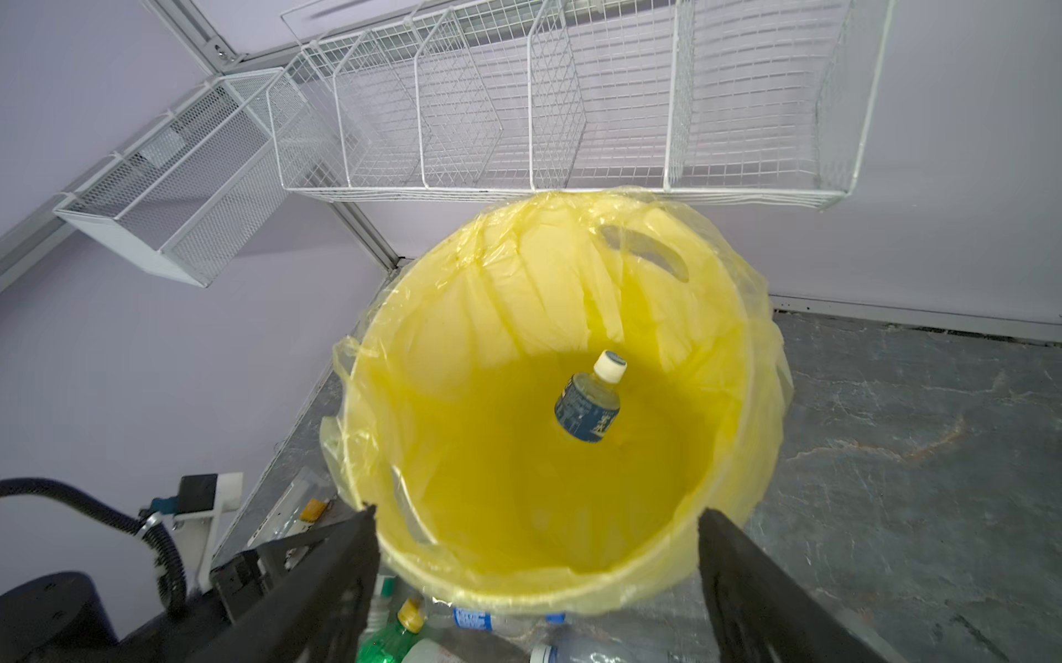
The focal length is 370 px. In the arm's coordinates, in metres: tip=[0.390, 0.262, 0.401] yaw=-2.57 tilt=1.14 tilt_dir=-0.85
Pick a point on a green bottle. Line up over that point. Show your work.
Green bottle: pixel (392, 641)
Spot straight below the gripper: (594, 567)
Gap right in the picture ≈ -0.270 m
Gap up in the picture ≈ -0.033 m
Picture right, in the arm's axes = (cos(yaw), sin(yaw)) = (cos(-2.57), sin(-2.57)) = (-0.841, -0.541)
Picture up, in the arm's axes = (-sin(yaw), cos(yaw)) = (0.541, -0.841)
Move = gap right · picture right + gap up · picture up = -0.270 · (-0.841, -0.541) + (-0.033) · (0.541, -0.841) = (0.209, 0.174) m
New position = tip + move = (0.390, 0.262) + (0.209, 0.174) = (0.599, 0.436) m
Distance to move = √(0.209² + 0.174²) = 0.272 m
Lined up to begin with (within 0.02 m)? 0.272 ≥ 0.02, so no
